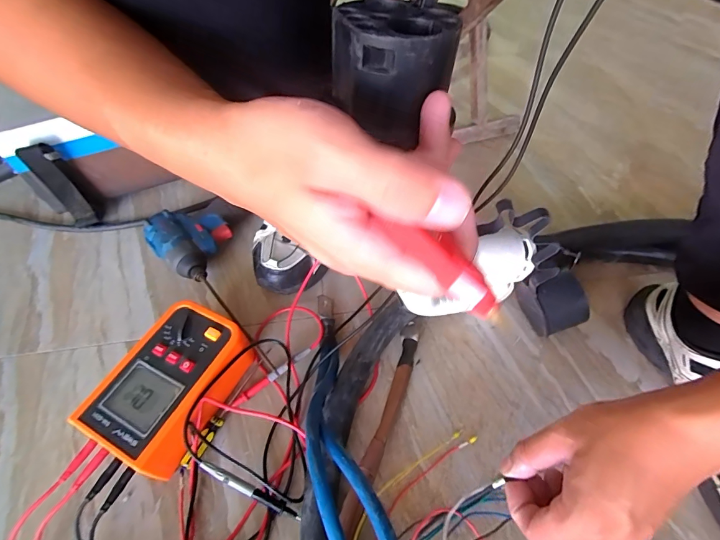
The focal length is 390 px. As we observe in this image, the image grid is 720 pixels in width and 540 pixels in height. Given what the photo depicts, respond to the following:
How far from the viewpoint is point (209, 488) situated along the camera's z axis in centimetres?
38.3

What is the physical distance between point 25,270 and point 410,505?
63.7 cm

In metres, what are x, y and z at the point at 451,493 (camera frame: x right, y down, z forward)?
(0.086, 0.210, 0.364)

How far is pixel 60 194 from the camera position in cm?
57.9

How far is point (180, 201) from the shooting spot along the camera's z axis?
65.2 cm

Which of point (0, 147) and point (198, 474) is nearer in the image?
point (198, 474)

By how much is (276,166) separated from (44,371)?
0.508 metres

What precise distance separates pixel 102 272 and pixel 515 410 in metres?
0.583

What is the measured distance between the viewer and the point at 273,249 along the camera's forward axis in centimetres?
49.6

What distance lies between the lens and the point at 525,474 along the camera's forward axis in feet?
0.914

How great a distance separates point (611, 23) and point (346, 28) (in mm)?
984

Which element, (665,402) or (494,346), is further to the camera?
(494,346)

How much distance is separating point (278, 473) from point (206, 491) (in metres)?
0.072

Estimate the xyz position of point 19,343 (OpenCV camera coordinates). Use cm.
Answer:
(-44.3, 9.5, 50.2)

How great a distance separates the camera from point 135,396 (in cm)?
38.7

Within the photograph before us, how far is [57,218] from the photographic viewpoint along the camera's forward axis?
0.642 m

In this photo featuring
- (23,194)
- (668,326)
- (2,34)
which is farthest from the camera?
(23,194)

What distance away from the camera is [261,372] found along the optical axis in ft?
1.476

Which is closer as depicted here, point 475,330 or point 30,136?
point 475,330

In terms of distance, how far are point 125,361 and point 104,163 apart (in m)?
0.354

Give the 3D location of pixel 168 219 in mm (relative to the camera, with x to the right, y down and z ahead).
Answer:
(-268, -70, 541)

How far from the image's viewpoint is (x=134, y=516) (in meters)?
0.375

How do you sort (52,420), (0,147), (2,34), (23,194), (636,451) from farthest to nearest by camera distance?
1. (23,194)
2. (0,147)
3. (52,420)
4. (636,451)
5. (2,34)
